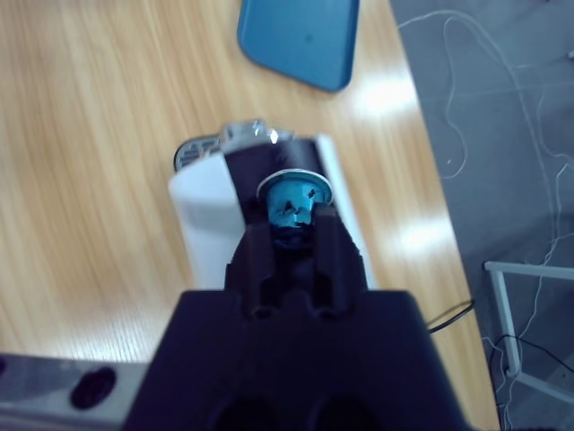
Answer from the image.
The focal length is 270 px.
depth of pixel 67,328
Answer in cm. Pixel 67,328 sits about 26.6 cm away.
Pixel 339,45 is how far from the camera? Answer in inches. 16.1 in from the camera.
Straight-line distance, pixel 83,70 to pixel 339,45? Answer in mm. That's roughly 341 mm.
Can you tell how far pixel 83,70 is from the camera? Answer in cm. Its depth is about 28.4 cm.
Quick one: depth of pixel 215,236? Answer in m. 0.126 m or so.
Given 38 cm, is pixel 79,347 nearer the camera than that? Yes.
